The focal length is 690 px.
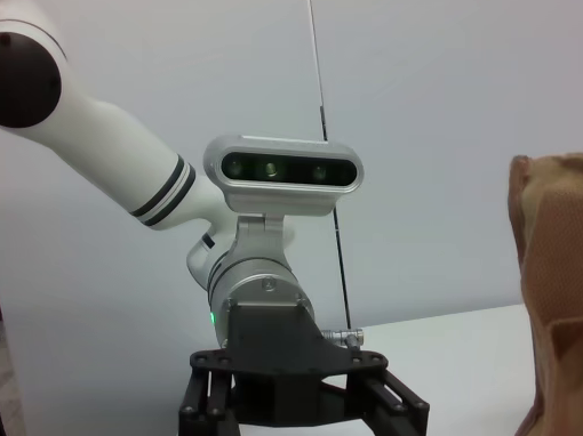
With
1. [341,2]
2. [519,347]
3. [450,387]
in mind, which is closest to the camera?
[450,387]

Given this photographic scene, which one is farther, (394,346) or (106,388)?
(106,388)

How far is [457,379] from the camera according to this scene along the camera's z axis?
2.150 feet

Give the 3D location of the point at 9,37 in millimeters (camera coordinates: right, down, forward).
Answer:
(-178, -115, 451)

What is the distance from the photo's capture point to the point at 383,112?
0.830 meters

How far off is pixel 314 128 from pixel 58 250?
0.337 meters

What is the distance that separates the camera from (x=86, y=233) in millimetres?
830

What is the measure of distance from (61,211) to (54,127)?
1.180 feet

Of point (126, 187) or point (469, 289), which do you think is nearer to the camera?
point (126, 187)

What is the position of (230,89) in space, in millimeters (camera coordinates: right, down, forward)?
(-72, -151, 819)

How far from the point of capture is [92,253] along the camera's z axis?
2.735ft

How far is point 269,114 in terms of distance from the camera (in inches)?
32.48

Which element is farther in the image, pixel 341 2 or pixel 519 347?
pixel 341 2

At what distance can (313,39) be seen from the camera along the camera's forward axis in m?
0.816

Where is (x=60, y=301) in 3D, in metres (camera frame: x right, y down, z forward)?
(-0.278, 0.101, 0.840)

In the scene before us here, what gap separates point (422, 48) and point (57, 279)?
51.3 centimetres

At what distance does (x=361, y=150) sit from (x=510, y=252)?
22.7cm

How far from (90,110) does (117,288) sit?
379mm

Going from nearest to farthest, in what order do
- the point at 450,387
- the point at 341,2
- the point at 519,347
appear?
the point at 450,387, the point at 519,347, the point at 341,2

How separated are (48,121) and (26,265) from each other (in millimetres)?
401

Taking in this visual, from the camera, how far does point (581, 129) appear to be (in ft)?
2.760

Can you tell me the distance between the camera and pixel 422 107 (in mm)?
831

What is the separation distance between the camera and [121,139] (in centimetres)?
52.4
